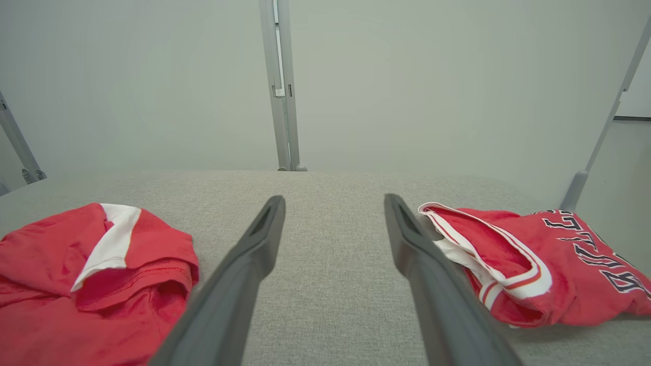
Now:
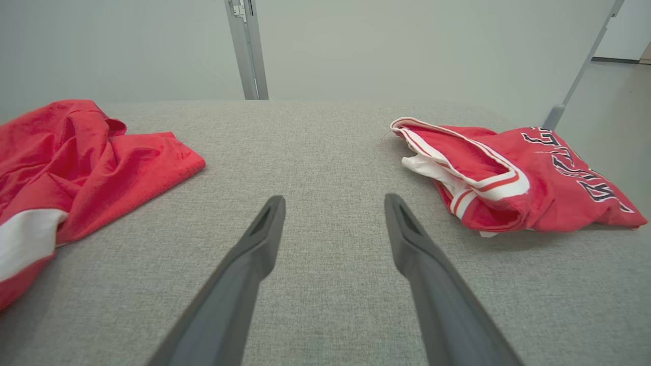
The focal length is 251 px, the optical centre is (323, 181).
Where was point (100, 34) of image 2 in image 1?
[161, 108]
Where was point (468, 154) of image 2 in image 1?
[492, 242]
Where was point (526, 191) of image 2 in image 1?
[548, 289]
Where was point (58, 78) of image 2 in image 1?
[118, 141]
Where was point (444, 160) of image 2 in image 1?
[471, 249]
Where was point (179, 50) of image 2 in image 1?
[225, 122]
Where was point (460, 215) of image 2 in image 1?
[488, 306]
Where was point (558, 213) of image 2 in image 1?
[582, 307]
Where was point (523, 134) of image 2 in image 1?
[544, 219]
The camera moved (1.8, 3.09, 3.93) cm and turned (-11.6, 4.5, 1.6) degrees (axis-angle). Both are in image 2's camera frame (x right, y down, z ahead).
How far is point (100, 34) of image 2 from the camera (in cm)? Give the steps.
Same point in image 1: (161, 108)
Lens distortion: too large to triangulate
Depth by eye ~ 65.3 cm
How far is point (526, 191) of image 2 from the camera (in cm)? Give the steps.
Same point in image 1: (548, 289)
Lens distortion: too large to triangulate
Depth by eye ~ 16.5 cm
